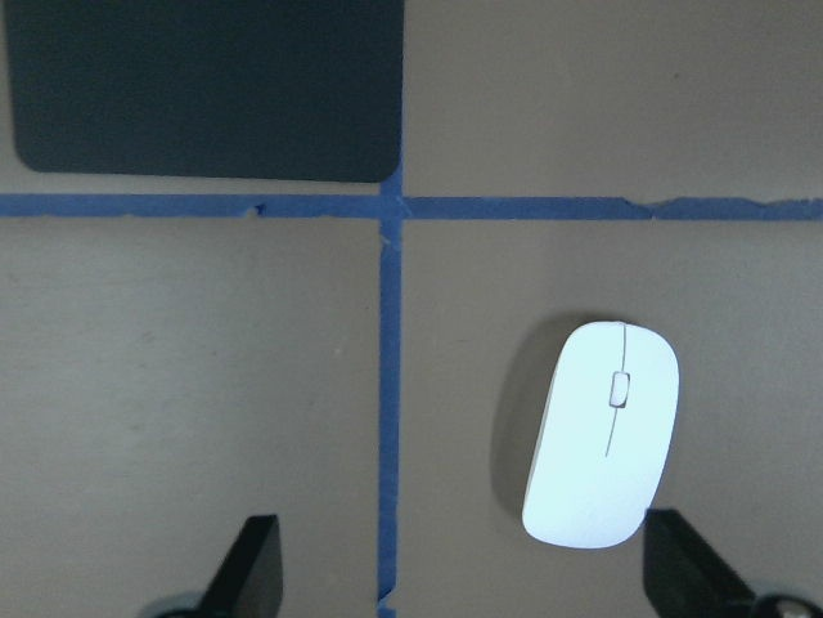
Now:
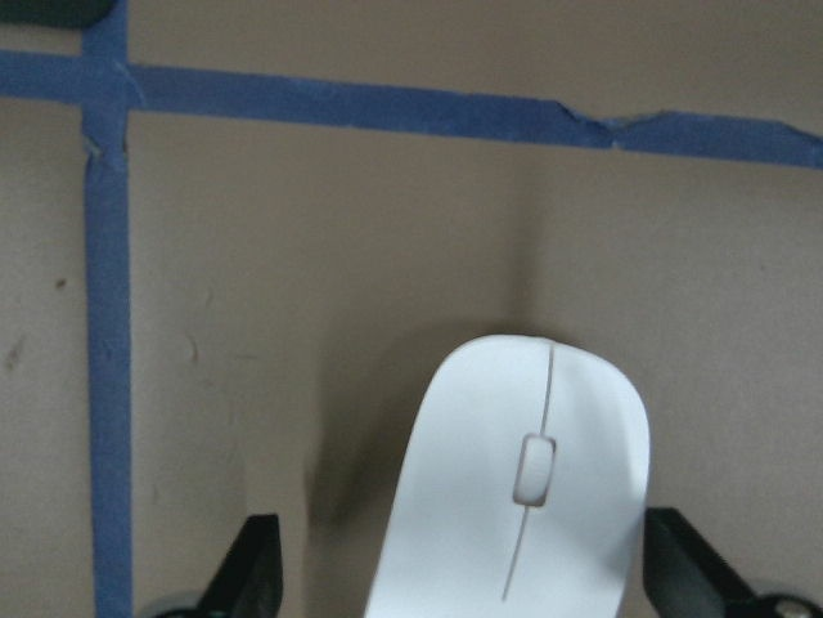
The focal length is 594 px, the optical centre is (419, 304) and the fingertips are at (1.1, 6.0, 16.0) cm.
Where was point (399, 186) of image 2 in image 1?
[540, 247]
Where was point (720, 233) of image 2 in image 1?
[713, 259]
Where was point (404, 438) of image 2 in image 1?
[546, 376]
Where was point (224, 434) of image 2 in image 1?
[449, 382]
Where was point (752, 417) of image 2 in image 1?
[737, 357]
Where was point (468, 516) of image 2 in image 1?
[588, 415]
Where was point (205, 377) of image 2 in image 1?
[439, 353]
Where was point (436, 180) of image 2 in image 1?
[559, 243]
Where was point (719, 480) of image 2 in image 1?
[721, 394]
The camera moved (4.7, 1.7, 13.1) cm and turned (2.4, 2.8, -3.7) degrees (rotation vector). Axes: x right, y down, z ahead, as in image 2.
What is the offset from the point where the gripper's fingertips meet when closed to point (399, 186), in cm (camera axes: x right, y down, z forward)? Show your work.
Match in image 1: (540, 247)
Lens distortion: small
Without the rotation = (540, 247) rotated by (-2.4, -2.8, 3.7) degrees = (512, 279)
Disparity in x = 512 - 399 = 113 px
Pixels from centre = 512 - 419 = 93 px
Depth = (focal length * move right - pixels from centre * move ahead) / disparity = (594 * 4.7 - 93 * 13.1) / 113 = (2791.8 - 1218.3) / 113 = 1573.5 / 113 = 13.9 cm
Right of the camera = (x - centre x) * depth / focal length = (399 - 419) * 13.9 / 594 = -0.5 cm
Down from the camera = (y - centre y) * depth / focal length = (186 - 304) * 13.9 / 594 = -2.8 cm
Offset = (right, down, depth) - fingertips = (-0.5, -2.8, 13.9) - (1.1, 6.0, 16.0) = (-1.6, -8.8, -2.1) cm
If I closed now, would that point be between the fingertips? no
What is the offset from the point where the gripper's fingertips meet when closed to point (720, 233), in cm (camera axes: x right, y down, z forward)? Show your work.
Match in image 1: (713, 259)
Lens distortion: small
Without the rotation = (713, 259) rotated by (-2.4, -2.8, 3.7) degrees = (679, 302)
Disparity in y = 302 - 233 = 69 px
Pixels from centre = 302 - 304 = -2 px
Depth = (focal length * move down - pixels from centre * move ahead) / disparity = (594 * 1.7 - (-2) * 13.1) / 69 = (1009.8 - (-26.2)) / 69 = 1036 / 69 = 15.0 cm
Right of the camera = (x - centre x) * depth / focal length = (720 - 419) * 15.0 / 594 = 7.6 cm
Down from the camera = (y - centre y) * depth / focal length = (233 - 304) * 15.0 / 594 = -1.8 cm
Offset = (right, down, depth) - fingertips = (7.6, -1.8, 15.0) - (1.1, 6.0, 16.0) = (6.5, -7.8, -1.0) cm
If I closed now, would that point be between the fingertips? no
